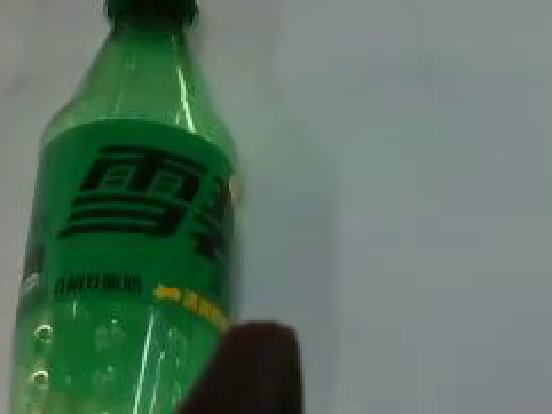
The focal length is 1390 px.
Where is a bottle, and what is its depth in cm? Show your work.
Pixel: (127, 264)
Opposite edges: (28, 244), (227, 262)
Size in pixels = sqrt((227 - 28)^2 + (262 - 244)^2) = 200 px
Real size ≈ 5.6 cm
Depth = focal length * real size / size in pixels = 1390 * 5.6 / 200 = 38.9 cm
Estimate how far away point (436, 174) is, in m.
0.463
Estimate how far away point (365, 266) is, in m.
0.441
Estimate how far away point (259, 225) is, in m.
0.453
